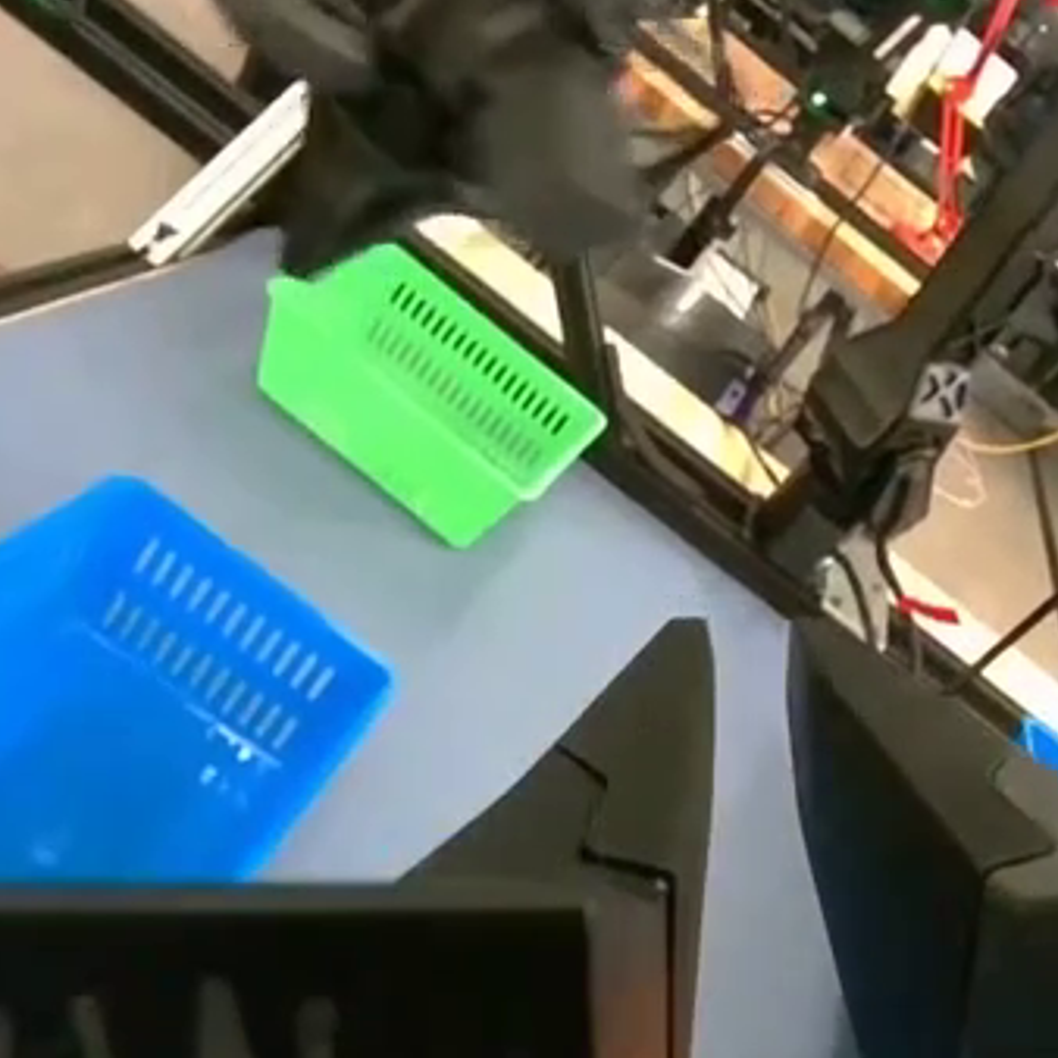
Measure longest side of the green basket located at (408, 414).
Somewhere around 17.5 centimeters.
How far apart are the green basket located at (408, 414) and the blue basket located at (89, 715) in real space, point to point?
Close to 18.2 centimeters.
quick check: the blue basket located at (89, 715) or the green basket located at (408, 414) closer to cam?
The blue basket is closer.
